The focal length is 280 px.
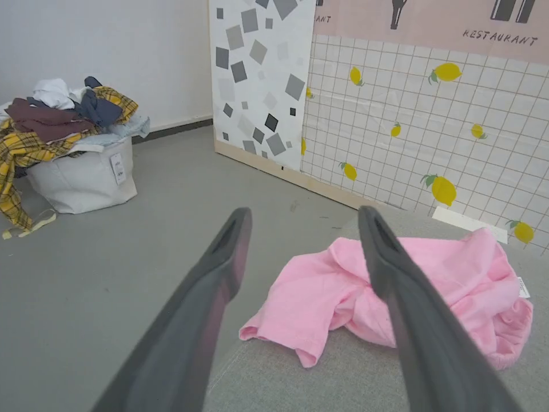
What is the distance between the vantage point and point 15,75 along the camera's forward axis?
44.83 inches

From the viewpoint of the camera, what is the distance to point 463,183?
853 mm

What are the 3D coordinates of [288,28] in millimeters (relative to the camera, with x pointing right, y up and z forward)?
(50, 653, 994)

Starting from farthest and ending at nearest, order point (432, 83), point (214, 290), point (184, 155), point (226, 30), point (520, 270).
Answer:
point (184, 155) → point (226, 30) → point (432, 83) → point (520, 270) → point (214, 290)

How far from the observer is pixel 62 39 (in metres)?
1.198

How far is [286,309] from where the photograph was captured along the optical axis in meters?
0.300

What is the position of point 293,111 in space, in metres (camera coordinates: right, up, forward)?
(0.075, 0.391, 1.135)

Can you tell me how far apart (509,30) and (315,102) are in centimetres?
61.2

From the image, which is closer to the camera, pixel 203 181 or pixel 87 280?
pixel 87 280

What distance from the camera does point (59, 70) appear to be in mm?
1243

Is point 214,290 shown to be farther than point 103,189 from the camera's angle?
No

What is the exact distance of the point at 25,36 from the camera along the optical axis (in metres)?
1.107

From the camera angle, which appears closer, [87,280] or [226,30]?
[87,280]

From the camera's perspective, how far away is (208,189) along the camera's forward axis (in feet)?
4.234

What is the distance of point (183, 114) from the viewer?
180.7 cm

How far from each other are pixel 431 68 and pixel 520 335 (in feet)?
2.567

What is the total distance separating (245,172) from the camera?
4.695 ft

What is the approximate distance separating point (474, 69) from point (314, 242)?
716 mm

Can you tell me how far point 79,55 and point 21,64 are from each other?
0.756 ft

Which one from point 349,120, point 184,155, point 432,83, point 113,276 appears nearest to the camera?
point 432,83

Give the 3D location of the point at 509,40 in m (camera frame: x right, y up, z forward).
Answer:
(0.604, 0.427, 0.642)

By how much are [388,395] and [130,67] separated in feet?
5.688

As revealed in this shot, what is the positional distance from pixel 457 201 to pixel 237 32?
3.514ft
